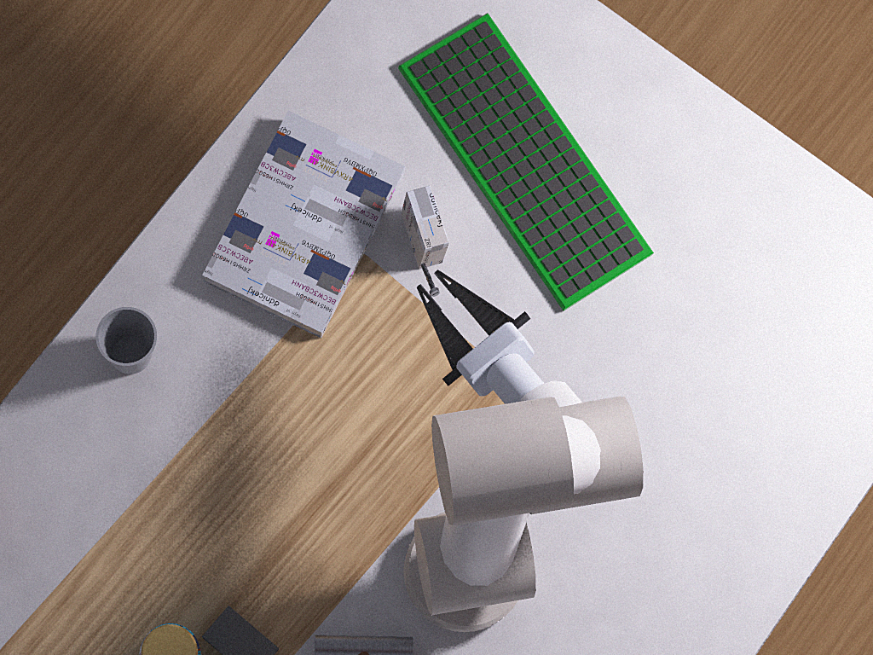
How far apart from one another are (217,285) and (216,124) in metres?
0.913

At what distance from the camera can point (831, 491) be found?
8.267ft

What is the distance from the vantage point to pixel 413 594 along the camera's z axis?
2417 mm

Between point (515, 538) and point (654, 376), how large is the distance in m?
0.442

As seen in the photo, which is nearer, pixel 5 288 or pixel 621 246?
pixel 621 246

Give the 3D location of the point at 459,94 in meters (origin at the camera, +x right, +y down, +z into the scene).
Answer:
(0.028, -0.280, 2.577)

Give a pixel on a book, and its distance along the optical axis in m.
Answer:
(303,224), 2.510 m

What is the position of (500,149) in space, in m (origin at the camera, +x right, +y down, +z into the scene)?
(0.076, -0.213, 2.565)

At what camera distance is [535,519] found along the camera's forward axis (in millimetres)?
2482

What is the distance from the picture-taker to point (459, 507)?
1.977 m

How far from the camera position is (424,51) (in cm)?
258.9

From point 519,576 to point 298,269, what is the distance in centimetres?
46.1

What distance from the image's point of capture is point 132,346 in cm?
248.5

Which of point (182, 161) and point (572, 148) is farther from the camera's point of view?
point (182, 161)

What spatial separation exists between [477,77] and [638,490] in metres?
0.638

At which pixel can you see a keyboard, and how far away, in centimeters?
(525, 161), 256.4 centimeters

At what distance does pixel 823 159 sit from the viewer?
344.8 cm

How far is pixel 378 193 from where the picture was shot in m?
2.527

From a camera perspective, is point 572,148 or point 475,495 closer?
point 475,495
